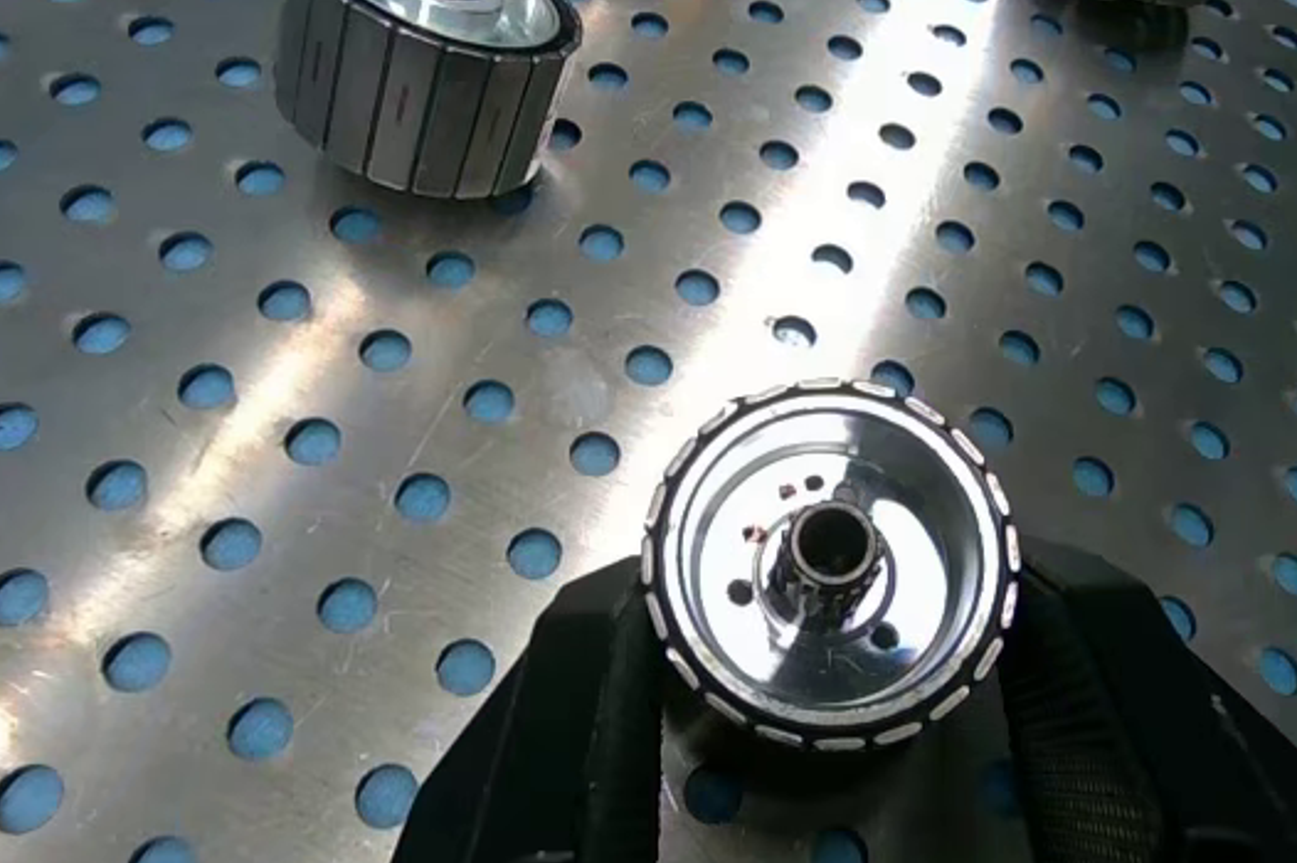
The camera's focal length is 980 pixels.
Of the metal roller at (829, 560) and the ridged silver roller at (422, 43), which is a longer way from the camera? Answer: It's the ridged silver roller.
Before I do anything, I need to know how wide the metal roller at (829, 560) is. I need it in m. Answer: 0.038m, roughly.
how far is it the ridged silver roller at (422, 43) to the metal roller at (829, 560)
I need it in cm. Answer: My estimate is 8.2cm.
